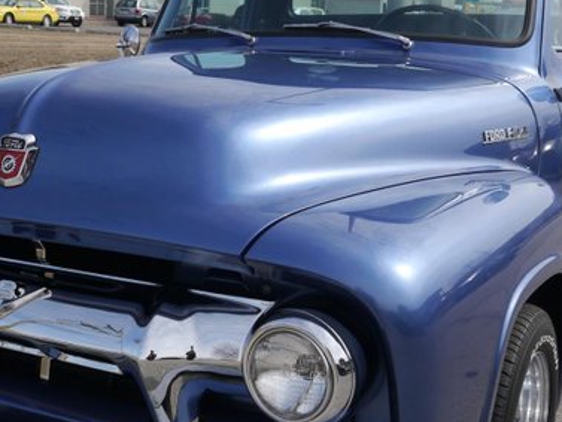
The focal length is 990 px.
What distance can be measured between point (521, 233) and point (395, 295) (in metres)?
0.68

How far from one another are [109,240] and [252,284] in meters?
0.35

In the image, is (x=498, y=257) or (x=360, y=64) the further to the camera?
(x=360, y=64)

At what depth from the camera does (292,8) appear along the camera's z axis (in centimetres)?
390

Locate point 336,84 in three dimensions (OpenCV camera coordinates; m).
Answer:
(0.16, -0.38, 2.96)

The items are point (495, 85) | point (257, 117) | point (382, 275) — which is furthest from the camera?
point (495, 85)

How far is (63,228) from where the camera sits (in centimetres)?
233

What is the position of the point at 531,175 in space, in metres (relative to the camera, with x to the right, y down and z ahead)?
(0.78, -0.11, 3.12)

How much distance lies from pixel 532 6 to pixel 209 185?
1.82 meters

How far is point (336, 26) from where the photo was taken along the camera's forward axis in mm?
3627

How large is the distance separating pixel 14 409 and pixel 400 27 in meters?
2.03

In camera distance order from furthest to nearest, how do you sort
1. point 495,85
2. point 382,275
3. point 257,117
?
1. point 495,85
2. point 257,117
3. point 382,275

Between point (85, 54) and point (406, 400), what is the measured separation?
2331cm

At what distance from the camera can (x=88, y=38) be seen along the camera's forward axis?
3454cm

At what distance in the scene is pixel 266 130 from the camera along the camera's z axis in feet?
8.14

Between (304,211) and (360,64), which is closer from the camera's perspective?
(304,211)

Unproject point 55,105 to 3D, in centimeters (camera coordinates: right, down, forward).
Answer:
(-59, -28, 256)

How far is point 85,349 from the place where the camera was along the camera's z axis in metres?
2.28

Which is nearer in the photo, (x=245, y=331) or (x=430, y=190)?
(x=245, y=331)

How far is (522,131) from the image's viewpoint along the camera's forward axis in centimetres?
327

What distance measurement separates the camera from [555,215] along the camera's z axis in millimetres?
2917

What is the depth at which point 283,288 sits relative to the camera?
223 centimetres

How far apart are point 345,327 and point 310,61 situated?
4.63 feet
